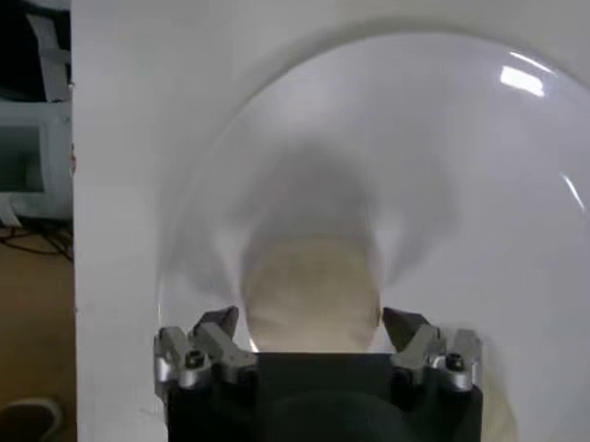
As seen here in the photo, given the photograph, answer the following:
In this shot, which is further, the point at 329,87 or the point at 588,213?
the point at 588,213

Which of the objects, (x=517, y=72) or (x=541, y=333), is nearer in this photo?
(x=517, y=72)

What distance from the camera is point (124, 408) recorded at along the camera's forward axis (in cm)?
23.9

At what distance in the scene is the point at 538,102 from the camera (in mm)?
235

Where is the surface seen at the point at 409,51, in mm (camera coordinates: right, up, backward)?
(65, 97, -225)

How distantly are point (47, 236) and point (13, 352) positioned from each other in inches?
13.90

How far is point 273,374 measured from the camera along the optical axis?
0.492 ft

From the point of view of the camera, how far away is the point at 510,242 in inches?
9.86

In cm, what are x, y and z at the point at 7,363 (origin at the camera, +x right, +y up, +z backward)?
(-70.3, -34.8, -94.8)

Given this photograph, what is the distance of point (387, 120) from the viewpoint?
0.23 metres

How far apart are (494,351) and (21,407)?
1096mm

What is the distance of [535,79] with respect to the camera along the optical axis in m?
0.23

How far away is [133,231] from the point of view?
241 mm

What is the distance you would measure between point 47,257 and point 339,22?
96.6 centimetres

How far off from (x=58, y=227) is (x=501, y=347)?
2.803ft

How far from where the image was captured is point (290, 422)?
122 mm

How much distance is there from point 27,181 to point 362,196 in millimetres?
747

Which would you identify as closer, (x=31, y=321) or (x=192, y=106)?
(x=192, y=106)

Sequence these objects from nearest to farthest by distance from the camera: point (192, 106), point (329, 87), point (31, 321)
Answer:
point (329, 87), point (192, 106), point (31, 321)

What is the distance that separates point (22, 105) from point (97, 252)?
64.2 cm

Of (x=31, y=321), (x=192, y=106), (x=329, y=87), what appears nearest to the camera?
(x=329, y=87)

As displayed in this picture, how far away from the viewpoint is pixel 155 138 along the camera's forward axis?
24.3 centimetres

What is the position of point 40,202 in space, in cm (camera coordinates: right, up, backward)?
(-49.2, 3.6, -75.2)
